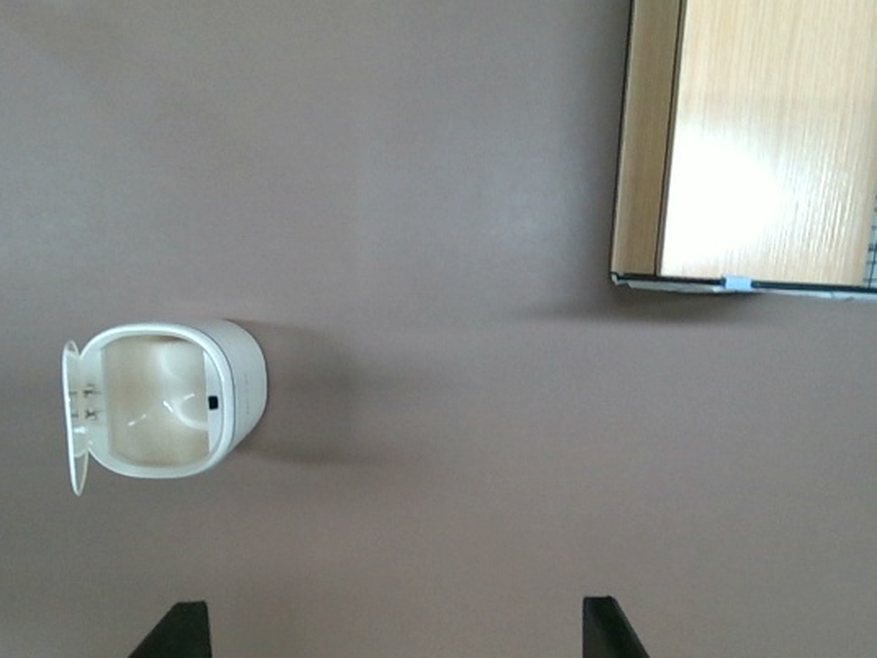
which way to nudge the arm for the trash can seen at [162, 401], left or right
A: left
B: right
A

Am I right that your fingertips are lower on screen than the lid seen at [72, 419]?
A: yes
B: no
A

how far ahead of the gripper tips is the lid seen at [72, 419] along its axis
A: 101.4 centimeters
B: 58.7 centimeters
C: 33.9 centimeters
C

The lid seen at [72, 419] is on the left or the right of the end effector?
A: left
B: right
A

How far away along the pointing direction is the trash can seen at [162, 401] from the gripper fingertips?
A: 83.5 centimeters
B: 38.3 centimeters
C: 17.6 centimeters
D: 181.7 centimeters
B

